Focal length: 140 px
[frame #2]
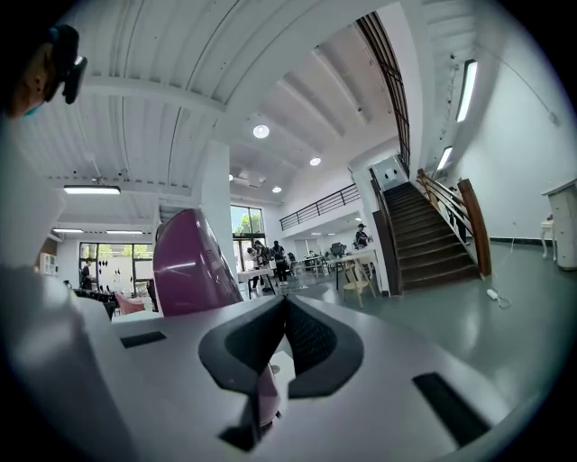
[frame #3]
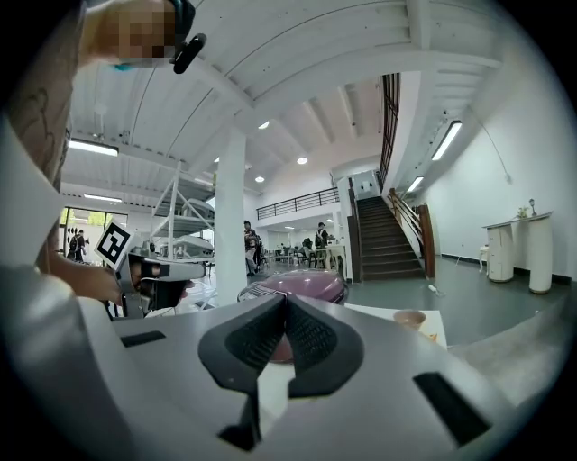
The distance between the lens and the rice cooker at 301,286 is 0.32 m.
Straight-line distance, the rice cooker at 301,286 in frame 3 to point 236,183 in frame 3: 1.48 m.
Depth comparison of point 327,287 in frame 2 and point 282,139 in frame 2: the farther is point 282,139 in frame 2.
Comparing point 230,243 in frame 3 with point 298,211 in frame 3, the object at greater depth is point 298,211 in frame 3.
